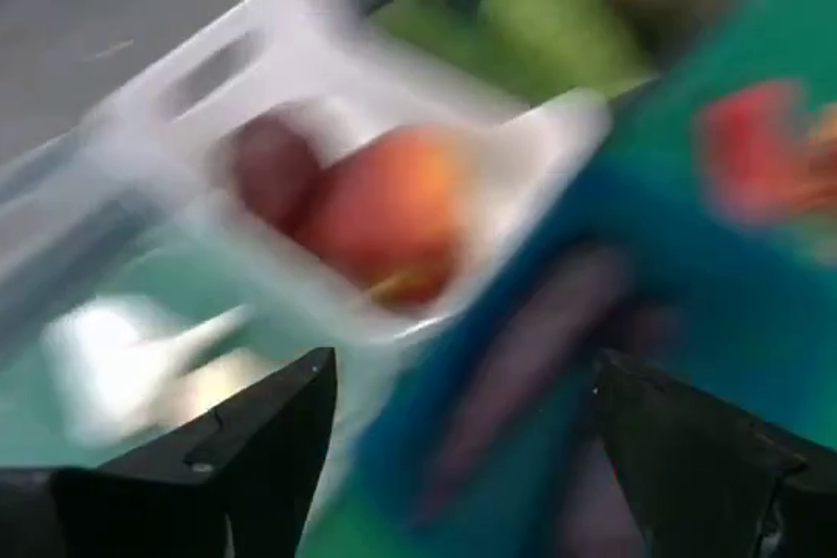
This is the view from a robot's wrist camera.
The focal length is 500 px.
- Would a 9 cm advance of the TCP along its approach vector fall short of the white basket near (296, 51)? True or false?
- True
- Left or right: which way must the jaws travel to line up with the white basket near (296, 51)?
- Left
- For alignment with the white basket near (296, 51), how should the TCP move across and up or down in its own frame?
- Left: 8.3 cm, then up: 8.3 cm
